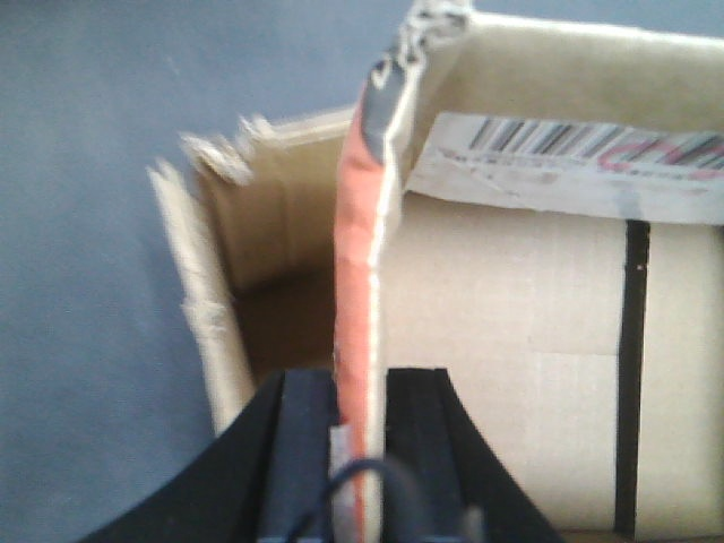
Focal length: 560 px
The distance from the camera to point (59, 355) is 45.7 centimetres.
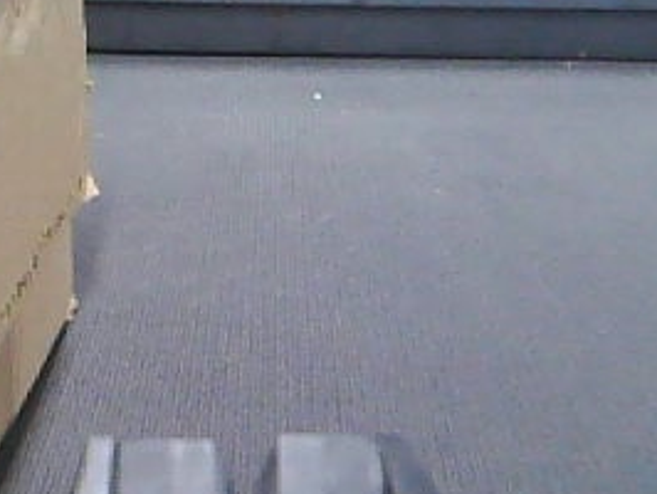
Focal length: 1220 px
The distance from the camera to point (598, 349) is 49.2 centimetres.
